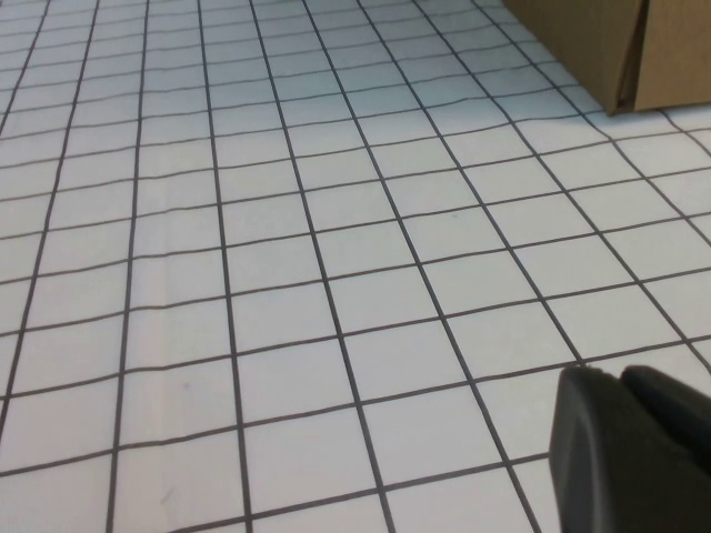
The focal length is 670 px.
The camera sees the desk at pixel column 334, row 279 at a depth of 342 mm.
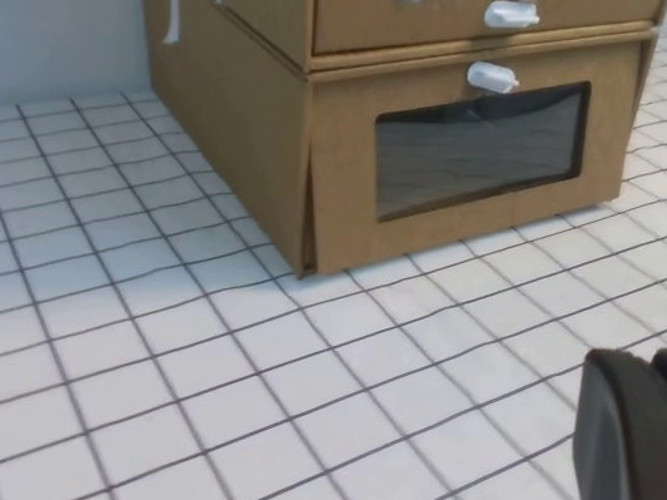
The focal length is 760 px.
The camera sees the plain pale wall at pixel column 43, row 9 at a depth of 697 mm.
